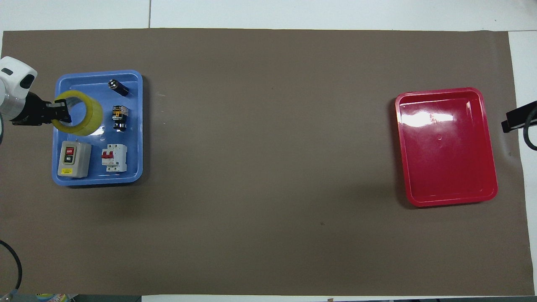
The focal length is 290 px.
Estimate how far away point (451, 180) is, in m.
0.843
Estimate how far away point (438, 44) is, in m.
0.887
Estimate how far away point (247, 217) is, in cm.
83.8
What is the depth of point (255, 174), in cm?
84.9
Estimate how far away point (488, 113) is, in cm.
86.2
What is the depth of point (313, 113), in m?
0.872
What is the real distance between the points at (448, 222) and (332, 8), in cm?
74.0
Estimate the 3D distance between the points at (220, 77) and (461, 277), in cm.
91.2
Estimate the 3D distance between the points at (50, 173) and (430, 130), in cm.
111.6
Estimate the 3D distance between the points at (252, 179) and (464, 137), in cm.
63.9
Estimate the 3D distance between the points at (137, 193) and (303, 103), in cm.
55.8
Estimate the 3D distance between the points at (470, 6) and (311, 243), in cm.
89.9
